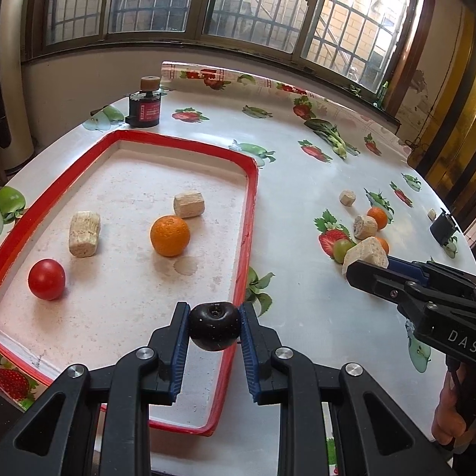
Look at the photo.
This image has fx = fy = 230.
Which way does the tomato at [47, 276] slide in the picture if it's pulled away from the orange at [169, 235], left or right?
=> left
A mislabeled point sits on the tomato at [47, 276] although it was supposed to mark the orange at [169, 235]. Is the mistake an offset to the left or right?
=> left
